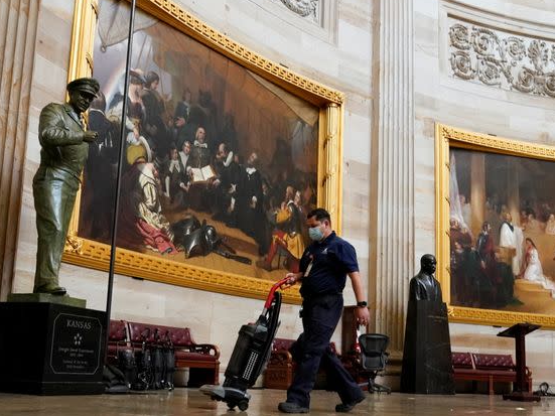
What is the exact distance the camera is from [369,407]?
7161 mm

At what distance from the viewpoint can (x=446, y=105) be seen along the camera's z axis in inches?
601

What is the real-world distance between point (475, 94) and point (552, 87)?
2087mm

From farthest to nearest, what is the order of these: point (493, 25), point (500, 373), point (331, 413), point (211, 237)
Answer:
1. point (493, 25)
2. point (500, 373)
3. point (211, 237)
4. point (331, 413)

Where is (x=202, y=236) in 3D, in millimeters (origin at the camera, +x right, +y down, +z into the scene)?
(-1034, 391, 10697)

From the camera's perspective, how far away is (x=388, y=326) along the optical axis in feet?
43.5

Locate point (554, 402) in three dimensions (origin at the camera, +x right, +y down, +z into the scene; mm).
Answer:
(3922, 2753, 10745)

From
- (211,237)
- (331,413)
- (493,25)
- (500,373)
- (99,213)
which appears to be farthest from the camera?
(493,25)

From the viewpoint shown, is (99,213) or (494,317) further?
(494,317)

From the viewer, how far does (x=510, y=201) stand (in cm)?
1535

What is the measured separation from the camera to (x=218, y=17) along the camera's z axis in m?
11.6

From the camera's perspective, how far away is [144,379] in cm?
792

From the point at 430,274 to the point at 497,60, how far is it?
6.29 metres

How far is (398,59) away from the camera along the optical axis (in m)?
14.6

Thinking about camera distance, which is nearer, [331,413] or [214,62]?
[331,413]

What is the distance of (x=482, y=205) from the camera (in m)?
15.1

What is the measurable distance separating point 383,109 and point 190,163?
480 cm

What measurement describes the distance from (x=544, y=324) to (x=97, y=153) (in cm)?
983

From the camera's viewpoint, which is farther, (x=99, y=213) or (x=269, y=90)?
(x=269, y=90)

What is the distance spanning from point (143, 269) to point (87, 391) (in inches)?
119

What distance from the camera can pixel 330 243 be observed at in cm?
597

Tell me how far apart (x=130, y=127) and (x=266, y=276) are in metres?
3.35

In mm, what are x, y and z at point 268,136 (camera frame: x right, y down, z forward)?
(-144, -1141, 12252)
